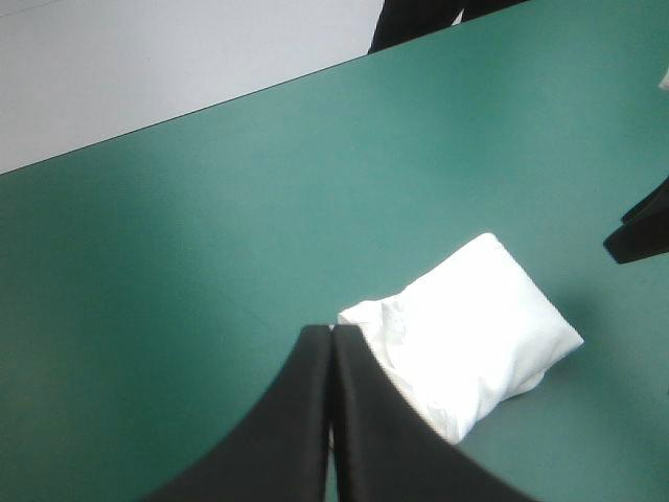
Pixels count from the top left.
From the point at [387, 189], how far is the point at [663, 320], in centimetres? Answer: 30.6
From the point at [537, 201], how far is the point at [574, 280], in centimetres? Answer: 10.1
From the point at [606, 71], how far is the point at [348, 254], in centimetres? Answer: 43.7
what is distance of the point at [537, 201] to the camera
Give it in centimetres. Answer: 58.8
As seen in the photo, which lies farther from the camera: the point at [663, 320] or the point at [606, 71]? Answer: point at [606, 71]
